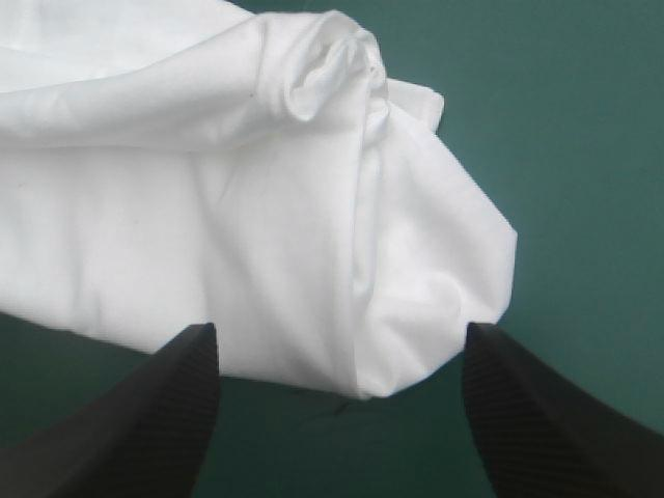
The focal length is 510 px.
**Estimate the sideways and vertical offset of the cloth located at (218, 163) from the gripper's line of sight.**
5 cm left and 2 cm up

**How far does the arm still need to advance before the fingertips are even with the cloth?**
10 cm

